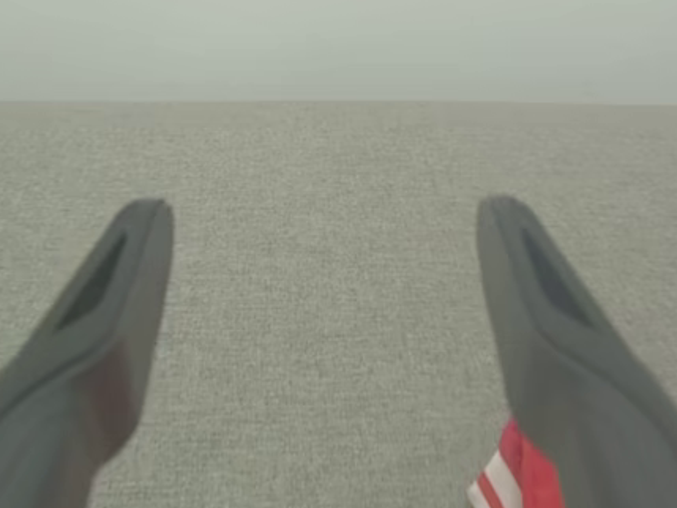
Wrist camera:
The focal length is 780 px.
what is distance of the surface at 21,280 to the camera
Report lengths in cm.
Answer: Roughly 32.5 cm.
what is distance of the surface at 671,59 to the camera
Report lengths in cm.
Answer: Roughly 66.7 cm.
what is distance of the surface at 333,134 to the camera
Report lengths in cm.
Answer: Roughly 44.8 cm.
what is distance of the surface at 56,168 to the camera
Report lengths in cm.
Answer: Roughly 40.6 cm.
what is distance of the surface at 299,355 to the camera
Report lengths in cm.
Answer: Roughly 29.5 cm.
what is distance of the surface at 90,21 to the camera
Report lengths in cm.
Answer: Roughly 62.3 cm.
